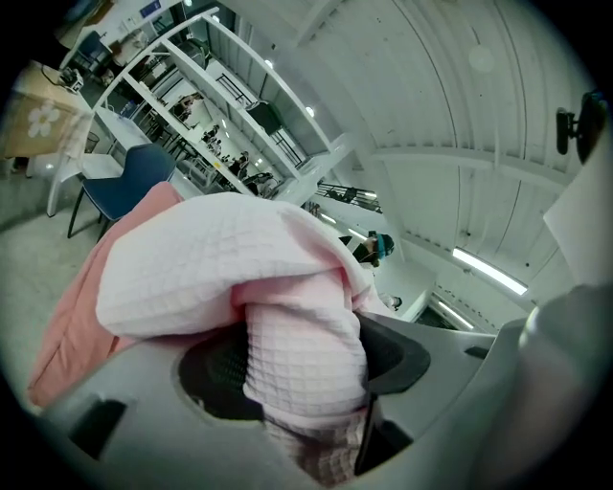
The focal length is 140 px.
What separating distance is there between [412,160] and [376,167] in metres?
0.70

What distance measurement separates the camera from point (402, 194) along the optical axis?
2.16 meters

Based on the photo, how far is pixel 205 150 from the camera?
2.656 feet

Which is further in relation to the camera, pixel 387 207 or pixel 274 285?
pixel 387 207

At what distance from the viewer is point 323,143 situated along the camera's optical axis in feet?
3.80

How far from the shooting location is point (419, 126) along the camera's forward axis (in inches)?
42.35

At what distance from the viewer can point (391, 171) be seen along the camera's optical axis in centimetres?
198.2

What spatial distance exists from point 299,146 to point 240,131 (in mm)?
676

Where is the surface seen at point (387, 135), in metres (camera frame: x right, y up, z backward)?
(1.073, 1.420, -1.512)

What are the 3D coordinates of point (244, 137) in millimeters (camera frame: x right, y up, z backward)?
(-664, 1129, -1284)

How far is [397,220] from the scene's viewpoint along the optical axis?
2.70m

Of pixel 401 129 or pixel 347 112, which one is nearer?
pixel 401 129

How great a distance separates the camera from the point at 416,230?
2.53 metres

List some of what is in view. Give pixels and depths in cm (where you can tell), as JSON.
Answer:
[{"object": "seat", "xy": [72, 317]}, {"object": "cloth", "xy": [298, 355], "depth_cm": 5.4}]

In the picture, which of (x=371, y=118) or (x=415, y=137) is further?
(x=371, y=118)

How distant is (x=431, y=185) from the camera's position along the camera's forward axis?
1.52 m

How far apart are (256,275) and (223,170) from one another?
1.18 metres

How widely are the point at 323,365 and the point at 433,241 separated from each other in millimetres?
3319
